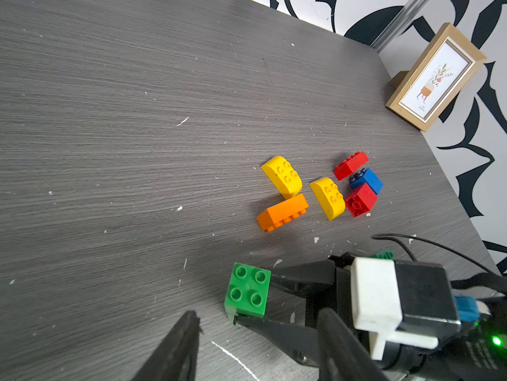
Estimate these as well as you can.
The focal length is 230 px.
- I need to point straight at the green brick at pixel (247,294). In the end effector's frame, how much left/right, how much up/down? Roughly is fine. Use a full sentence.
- To line the gripper up with the green brick at pixel (247,294) in its own frame, it should move 1 cm left and 5 cm down.
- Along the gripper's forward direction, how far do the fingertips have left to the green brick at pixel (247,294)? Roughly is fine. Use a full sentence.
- Ignoring sideways offset, the green brick at pixel (247,294) is ahead of the fingertips along the tool axis by 6 cm.
